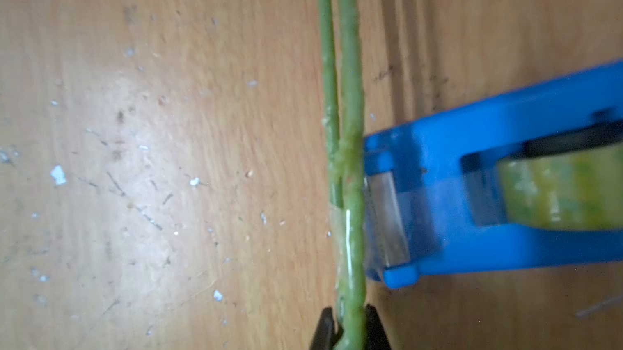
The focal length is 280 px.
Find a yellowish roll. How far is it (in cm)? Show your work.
Pixel: (619, 185)
Edges: (586, 149), (601, 230)
Size in the image = √((601 − 586)² + (230 − 149)²) = 82 px
Real size ≈ 2.0 cm
Distance = focal length × real size ÷ size in the image = 280 × 2.0 ÷ 82 = 6.8 cm
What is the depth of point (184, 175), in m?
0.12
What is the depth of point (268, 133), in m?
0.12
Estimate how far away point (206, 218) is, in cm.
11.9
